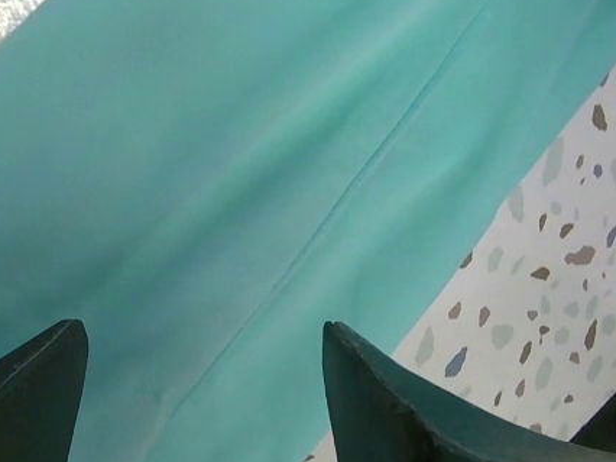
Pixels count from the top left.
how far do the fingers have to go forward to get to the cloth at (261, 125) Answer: I'd say 10 centimetres.
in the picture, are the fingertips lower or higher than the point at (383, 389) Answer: The fingertips are higher in the picture.
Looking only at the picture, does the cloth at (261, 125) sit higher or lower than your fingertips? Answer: In the picture, the cloth at (261, 125) appears higher than the fingertips.
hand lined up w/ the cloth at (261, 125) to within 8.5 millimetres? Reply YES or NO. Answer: NO
